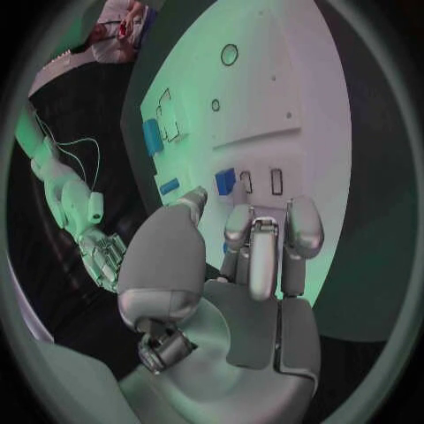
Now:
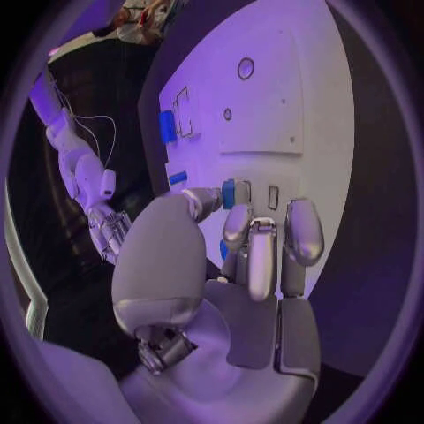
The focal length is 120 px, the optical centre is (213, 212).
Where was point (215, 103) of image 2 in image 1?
[200, 98]
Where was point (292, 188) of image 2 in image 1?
[296, 167]
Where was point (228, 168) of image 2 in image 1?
[222, 162]
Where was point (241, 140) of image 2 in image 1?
[234, 128]
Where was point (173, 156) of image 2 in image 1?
[162, 166]
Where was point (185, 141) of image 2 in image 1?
[173, 146]
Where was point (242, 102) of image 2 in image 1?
[230, 89]
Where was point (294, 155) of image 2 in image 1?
[293, 131]
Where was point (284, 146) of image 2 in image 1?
[282, 124]
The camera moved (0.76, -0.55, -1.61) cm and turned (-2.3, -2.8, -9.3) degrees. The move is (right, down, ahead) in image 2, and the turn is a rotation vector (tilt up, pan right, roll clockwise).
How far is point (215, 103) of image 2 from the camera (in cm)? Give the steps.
In image 1: (200, 98)
Lens distortion: too large to triangulate
Depth ≈ 14.3 cm
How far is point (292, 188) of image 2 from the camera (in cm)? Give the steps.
In image 1: (296, 167)
Lens distortion: too large to triangulate
Depth ≈ 10.9 cm
